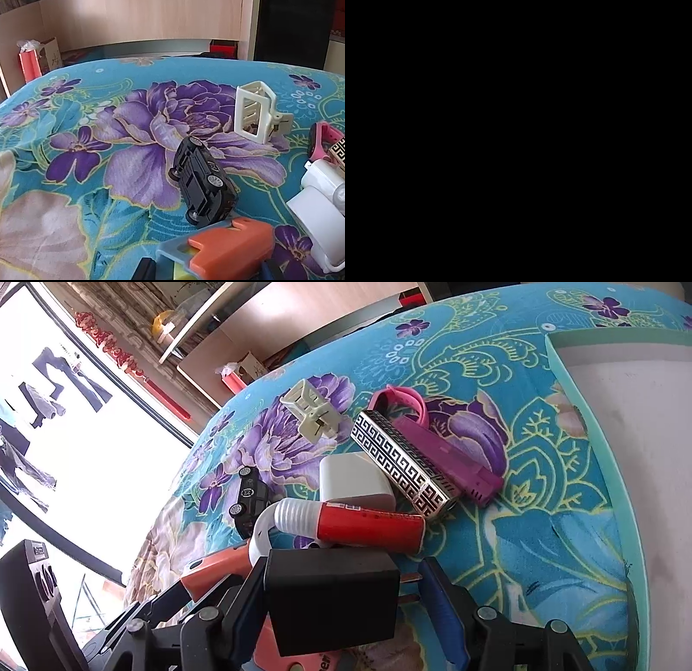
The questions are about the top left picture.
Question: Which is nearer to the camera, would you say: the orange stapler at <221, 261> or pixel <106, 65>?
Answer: The orange stapler at <221, 261>.

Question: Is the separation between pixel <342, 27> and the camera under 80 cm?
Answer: No.

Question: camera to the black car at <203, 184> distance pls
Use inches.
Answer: Approximately 6 in.

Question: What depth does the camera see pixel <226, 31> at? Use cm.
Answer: Approximately 129 cm.

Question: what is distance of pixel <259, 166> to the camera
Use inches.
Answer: Approximately 8 in.

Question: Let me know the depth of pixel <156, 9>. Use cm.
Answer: Approximately 127 cm.

